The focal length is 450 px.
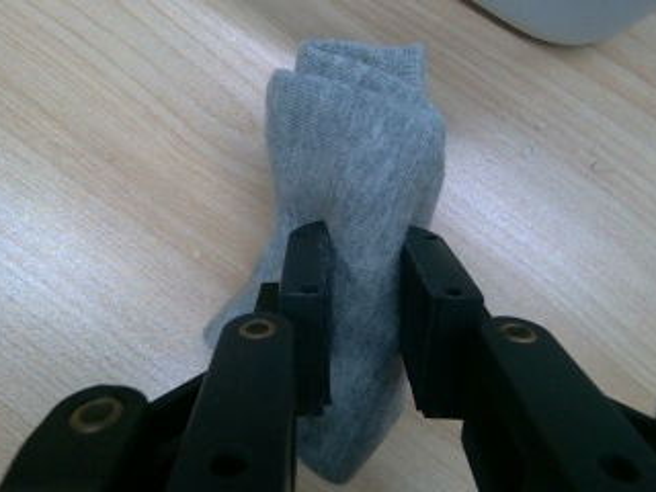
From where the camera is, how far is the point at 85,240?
127 mm

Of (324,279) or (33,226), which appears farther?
(33,226)

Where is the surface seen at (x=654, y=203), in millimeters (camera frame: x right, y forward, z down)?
(106, 144, -14)

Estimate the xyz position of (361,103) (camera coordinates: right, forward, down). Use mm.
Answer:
(6, 83, -27)

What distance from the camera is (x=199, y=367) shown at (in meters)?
0.13

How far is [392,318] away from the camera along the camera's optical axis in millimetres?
87

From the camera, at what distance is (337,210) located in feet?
0.28

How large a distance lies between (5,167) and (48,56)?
3.5cm

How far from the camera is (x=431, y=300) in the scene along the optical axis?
0.225 feet

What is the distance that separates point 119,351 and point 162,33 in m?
0.10

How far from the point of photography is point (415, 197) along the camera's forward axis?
87mm

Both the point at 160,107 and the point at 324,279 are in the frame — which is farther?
the point at 160,107

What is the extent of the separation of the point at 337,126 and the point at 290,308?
36 millimetres

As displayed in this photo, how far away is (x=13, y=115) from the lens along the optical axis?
5.04 inches

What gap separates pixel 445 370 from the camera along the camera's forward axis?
7.2cm

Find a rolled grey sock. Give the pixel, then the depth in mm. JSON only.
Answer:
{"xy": [357, 185], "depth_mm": 82}

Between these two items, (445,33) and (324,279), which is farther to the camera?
(445,33)

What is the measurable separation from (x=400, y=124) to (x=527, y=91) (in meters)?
0.08
